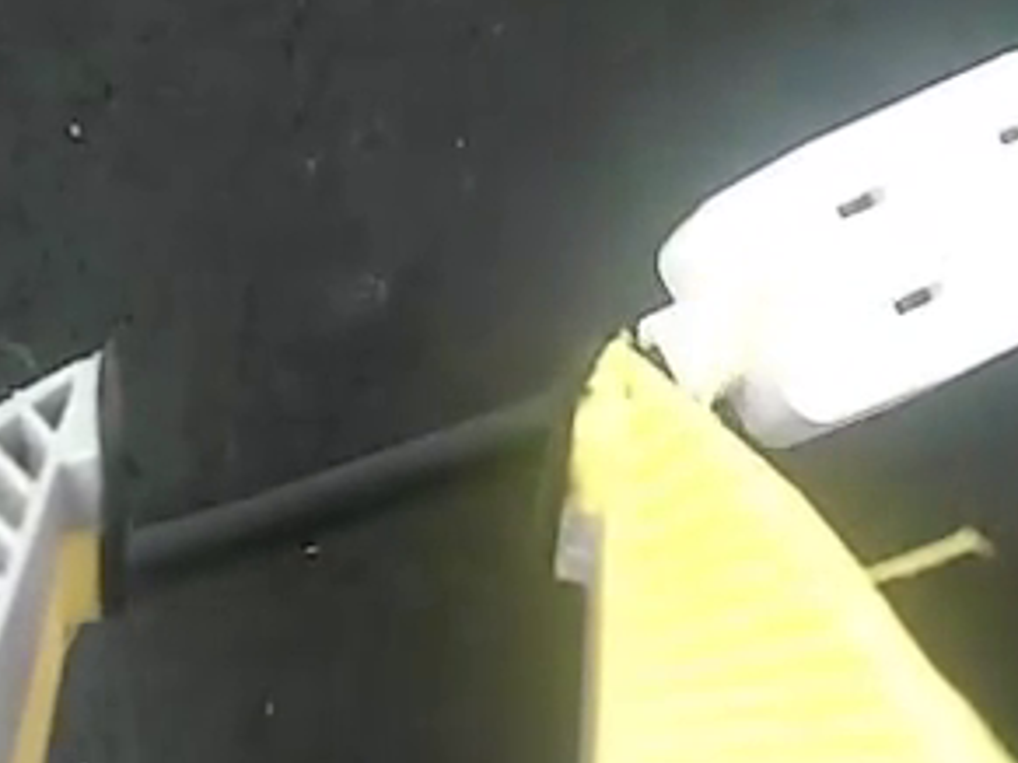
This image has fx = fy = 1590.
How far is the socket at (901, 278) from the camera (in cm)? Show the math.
Real span ≈ 3.0 cm
Edge pixels: (830, 131), (950, 380)
Span in the image = √((950 - 830)² + (380 - 131)²) = 276 px
Depth = focal length × real span / span in the image = 1590 × 3.0 / 276 = 17.3 cm
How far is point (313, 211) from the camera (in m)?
0.196
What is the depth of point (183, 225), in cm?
19.4
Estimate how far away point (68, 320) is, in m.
0.187
